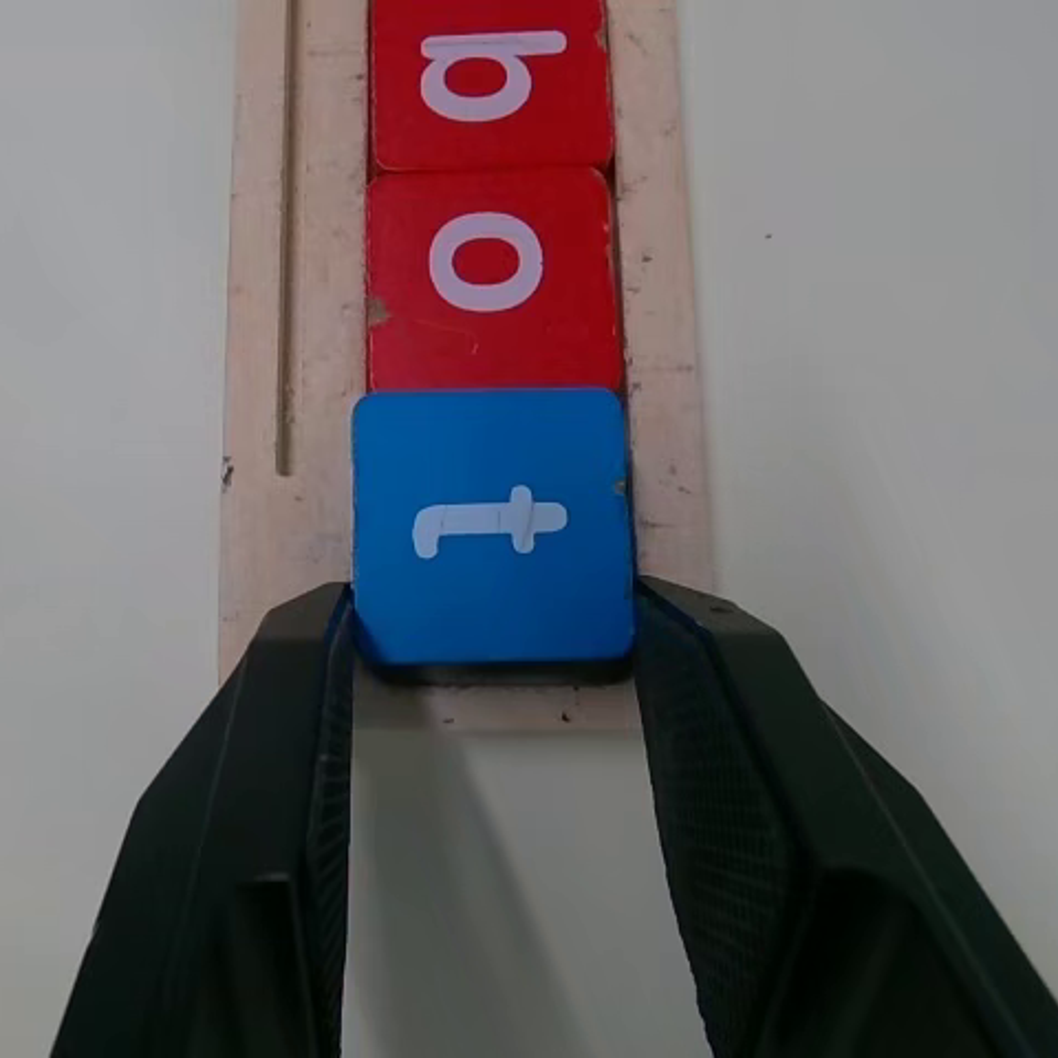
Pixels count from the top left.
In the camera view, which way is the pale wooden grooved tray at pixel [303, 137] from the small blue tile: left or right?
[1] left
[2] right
1
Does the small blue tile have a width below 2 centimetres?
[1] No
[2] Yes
1
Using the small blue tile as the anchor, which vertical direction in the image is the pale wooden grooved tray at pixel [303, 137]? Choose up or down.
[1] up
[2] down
1
